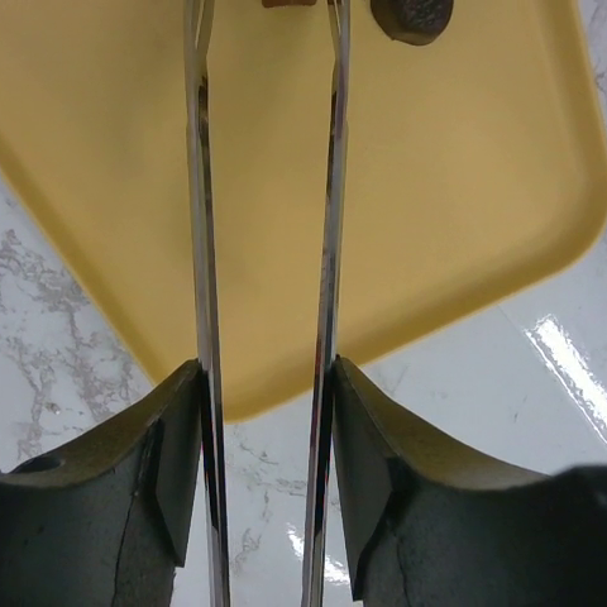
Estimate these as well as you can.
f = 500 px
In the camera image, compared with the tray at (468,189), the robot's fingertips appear lower.
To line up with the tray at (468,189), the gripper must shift right.
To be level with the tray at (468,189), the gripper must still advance 4 in.
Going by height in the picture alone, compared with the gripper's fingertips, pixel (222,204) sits higher.
